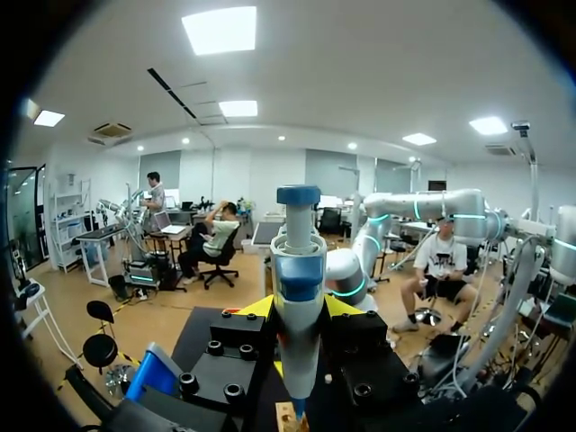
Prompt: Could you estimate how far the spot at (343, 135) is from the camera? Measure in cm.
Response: Close to 377.8cm.

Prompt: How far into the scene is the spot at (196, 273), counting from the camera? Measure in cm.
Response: I'd estimate 246.1cm.

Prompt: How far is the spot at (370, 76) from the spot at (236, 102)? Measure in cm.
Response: The distance is about 186.2cm.

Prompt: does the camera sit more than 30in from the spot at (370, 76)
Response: yes

